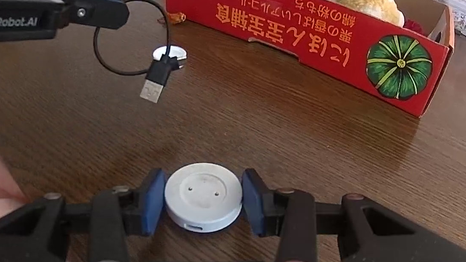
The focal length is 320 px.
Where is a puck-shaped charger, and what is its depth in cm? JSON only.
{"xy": [202, 196], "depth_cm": 13.8}
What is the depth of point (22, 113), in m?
0.223
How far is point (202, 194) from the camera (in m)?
0.138
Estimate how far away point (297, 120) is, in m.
0.229
